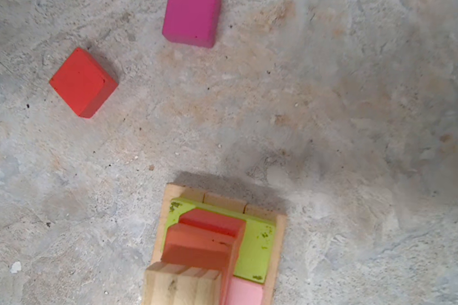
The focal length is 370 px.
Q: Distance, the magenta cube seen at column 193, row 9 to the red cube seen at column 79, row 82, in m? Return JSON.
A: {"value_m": 0.084}
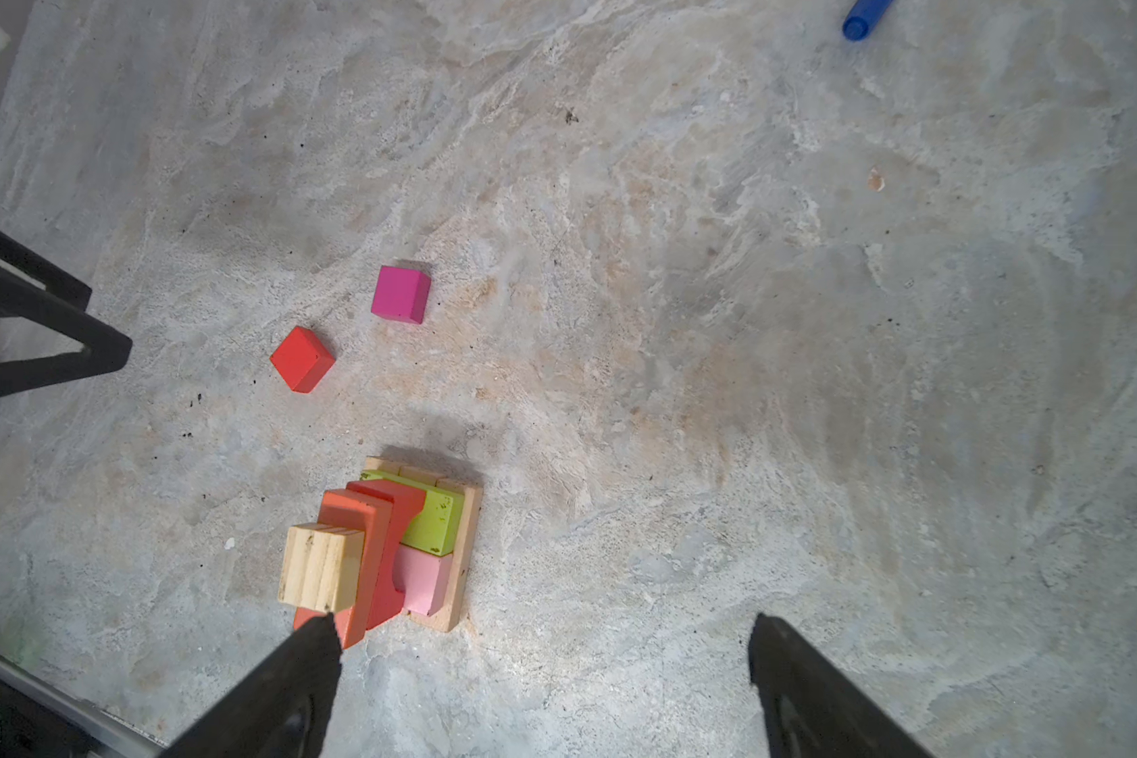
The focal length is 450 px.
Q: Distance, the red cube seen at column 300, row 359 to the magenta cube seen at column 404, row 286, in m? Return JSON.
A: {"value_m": 0.084}
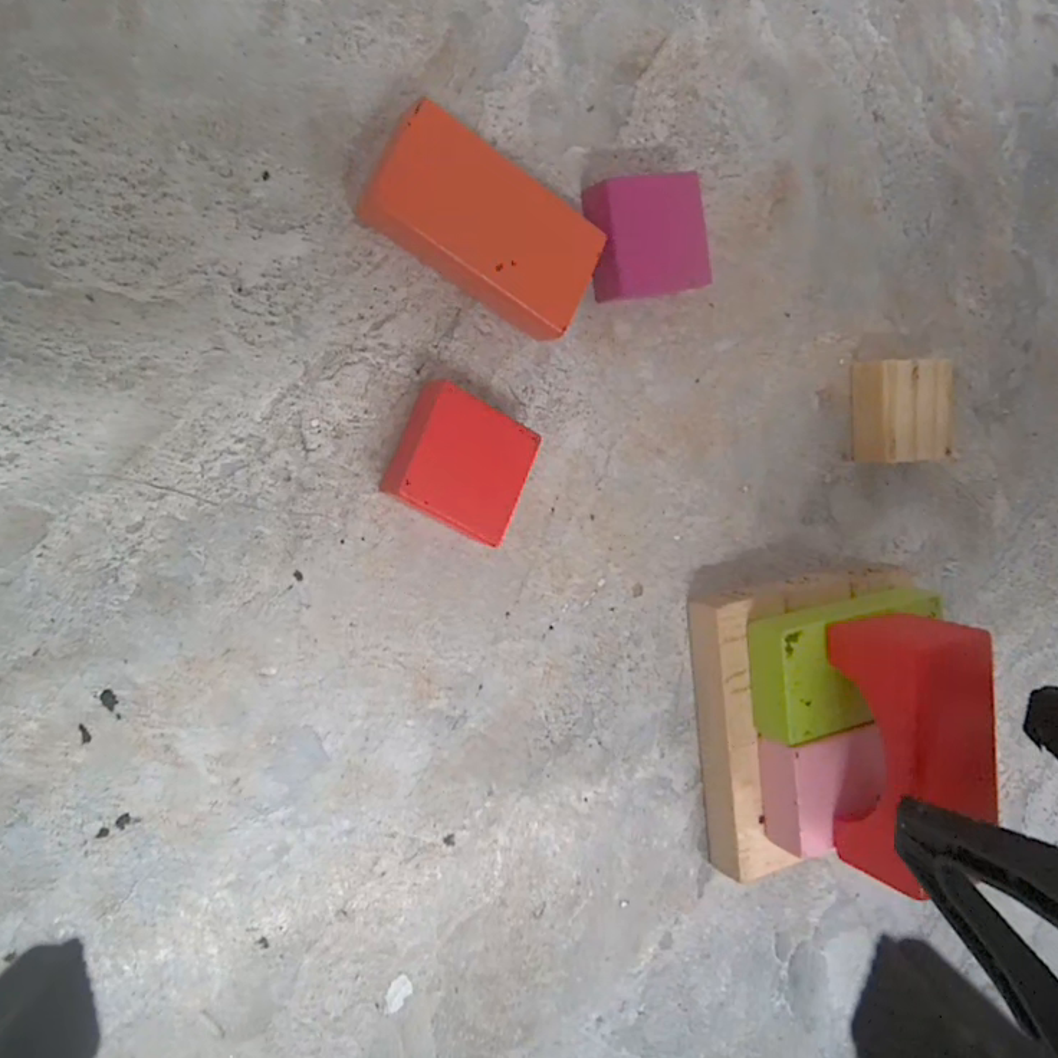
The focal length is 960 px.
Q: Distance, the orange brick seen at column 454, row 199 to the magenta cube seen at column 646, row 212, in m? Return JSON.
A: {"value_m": 0.056}
